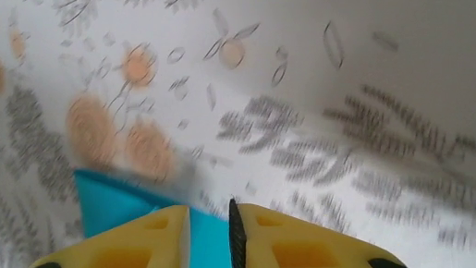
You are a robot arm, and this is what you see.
Check whether the end effector's approach axis comes within 3 centimetres of the paper at column 109, row 196.
[A] No
[B] Yes
A
How far must the jaws travel forward to reach the level of the paper at column 109, row 196?
[A] 4.3 centimetres
[B] 6.7 centimetres
B
